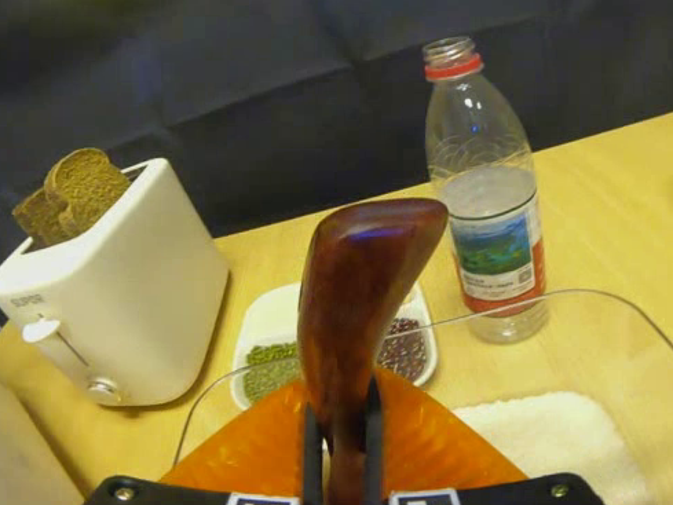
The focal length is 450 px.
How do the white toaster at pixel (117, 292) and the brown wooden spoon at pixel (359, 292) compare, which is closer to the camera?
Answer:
The brown wooden spoon
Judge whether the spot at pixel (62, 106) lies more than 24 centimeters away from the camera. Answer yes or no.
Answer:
Yes
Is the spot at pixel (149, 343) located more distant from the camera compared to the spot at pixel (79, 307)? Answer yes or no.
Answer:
Yes
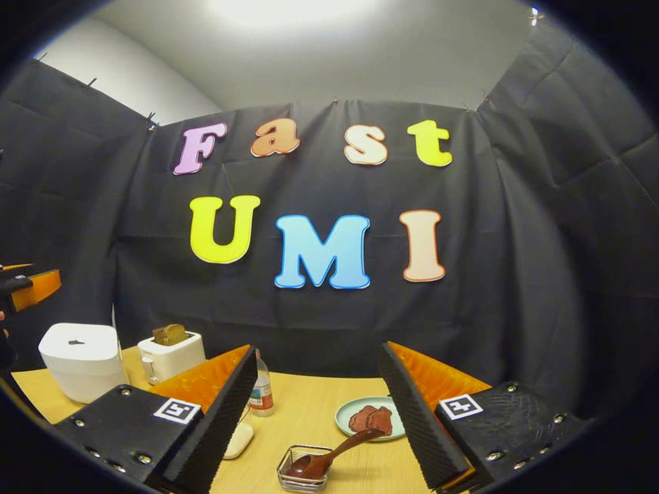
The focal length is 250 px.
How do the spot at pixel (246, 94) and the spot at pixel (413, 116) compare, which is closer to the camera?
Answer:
The spot at pixel (413, 116)
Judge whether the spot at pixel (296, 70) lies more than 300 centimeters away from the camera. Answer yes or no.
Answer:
No
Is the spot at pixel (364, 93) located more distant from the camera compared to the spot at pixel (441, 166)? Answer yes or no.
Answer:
Yes
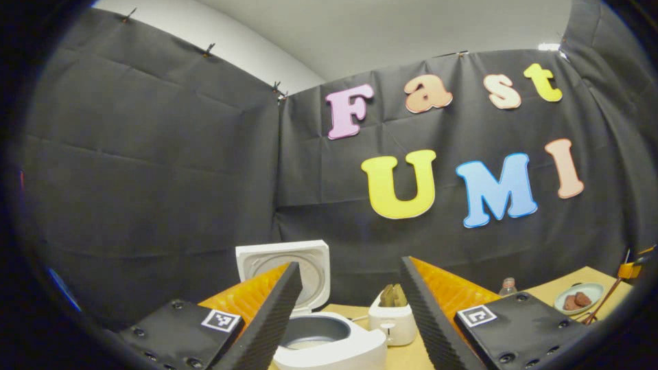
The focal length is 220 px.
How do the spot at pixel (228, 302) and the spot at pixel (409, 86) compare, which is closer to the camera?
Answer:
The spot at pixel (228, 302)
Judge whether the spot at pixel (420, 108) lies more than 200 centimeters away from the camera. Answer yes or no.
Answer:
No
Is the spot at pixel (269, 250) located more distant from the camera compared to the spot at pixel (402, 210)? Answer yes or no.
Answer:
No
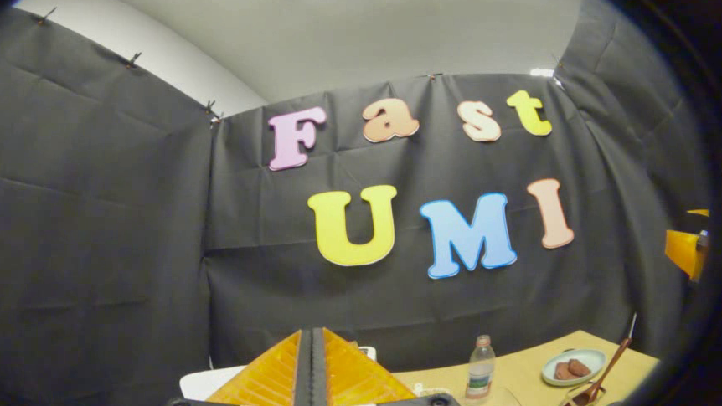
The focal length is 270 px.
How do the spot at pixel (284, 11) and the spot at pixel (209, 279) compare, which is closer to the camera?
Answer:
The spot at pixel (209, 279)
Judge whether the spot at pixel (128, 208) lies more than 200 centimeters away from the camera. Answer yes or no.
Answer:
No
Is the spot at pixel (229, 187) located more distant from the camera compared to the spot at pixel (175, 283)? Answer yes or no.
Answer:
Yes
